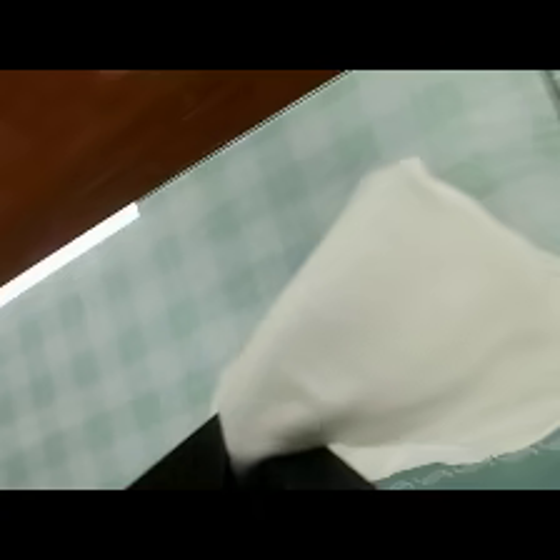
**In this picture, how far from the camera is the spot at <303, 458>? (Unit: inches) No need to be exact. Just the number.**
6

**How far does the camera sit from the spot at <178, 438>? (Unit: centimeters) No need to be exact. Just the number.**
63

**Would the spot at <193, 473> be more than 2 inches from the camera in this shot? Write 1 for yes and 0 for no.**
1

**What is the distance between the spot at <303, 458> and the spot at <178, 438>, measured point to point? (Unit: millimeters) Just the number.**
504

